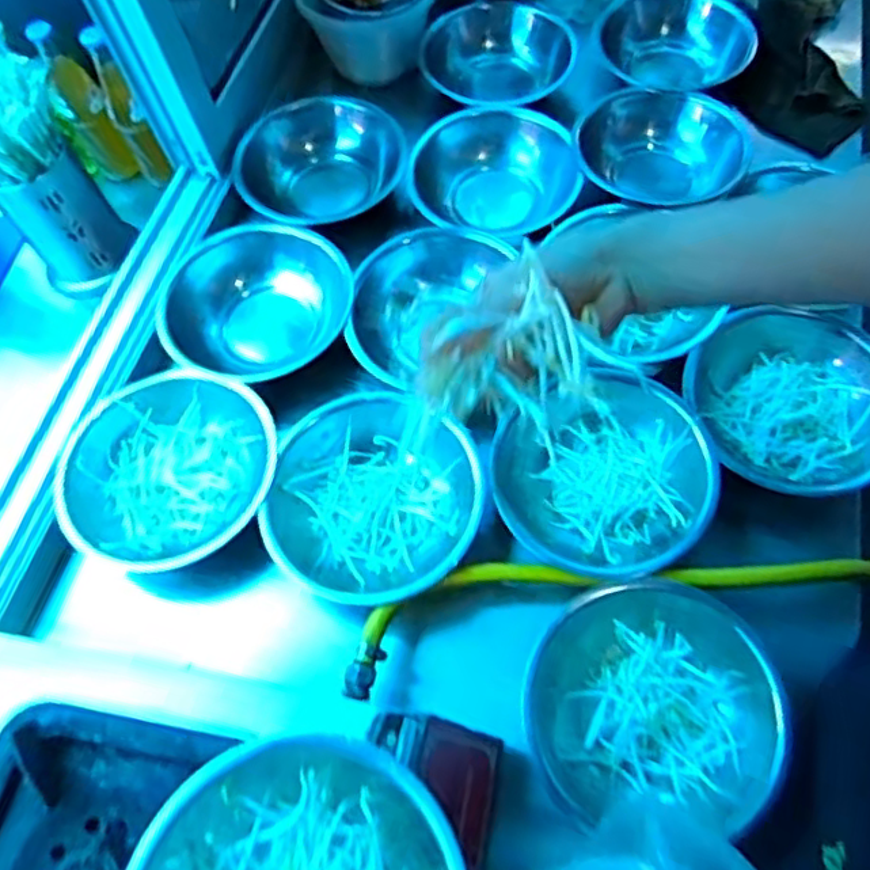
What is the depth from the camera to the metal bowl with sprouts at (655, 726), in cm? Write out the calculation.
Edges: (524, 709), (789, 709)
Actual size across the view ≈ 20.6 cm
Size in the image = 789 - 524 = 265 px
Focal length ≈ 760 px
Distance from the camera = focal length × actual size / size in the image = 760 × 20.6 / 265 = 59.1 cm
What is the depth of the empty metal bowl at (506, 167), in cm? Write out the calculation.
Edges: (406, 177), (585, 177)
Actual size across the view ≈ 19.8 cm
Size in the image = 585 - 406 = 179 px
Distance from the camera = focal length × actual size / size in the image = 760 × 19.8 / 179 = 84.1 cm
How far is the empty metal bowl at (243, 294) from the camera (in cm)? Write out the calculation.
Edges: (160, 302), (351, 302)
Actual size across the view ≈ 19.3 cm
Size in the image = 351 - 160 = 191 px
Distance from the camera = focal length × actual size / size in the image = 760 × 19.3 / 191 = 76.8 cm
